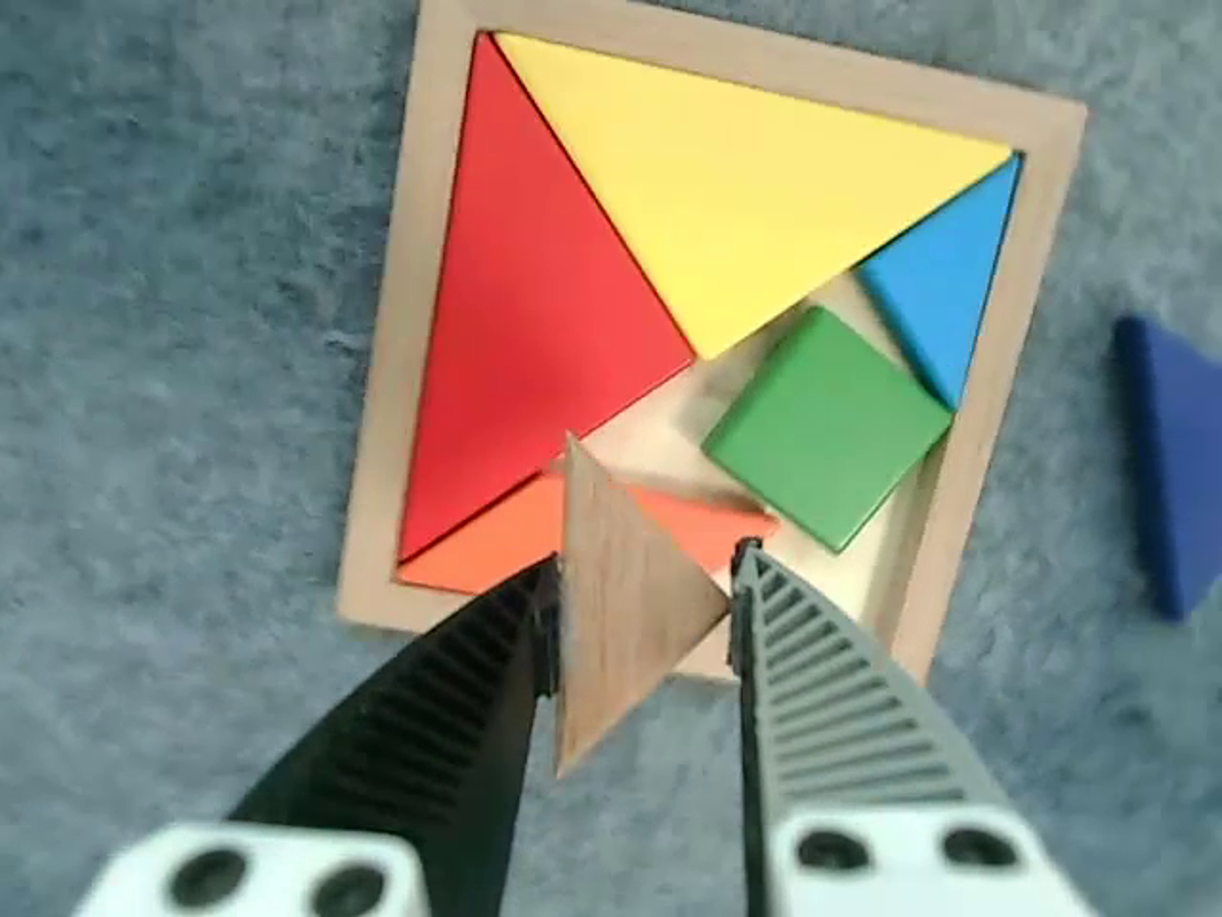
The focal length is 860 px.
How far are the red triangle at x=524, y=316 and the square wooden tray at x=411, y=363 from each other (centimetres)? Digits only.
2.3
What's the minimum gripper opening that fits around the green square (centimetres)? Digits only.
3.6
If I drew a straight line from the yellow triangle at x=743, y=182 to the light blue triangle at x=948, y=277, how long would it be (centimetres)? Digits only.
4.3
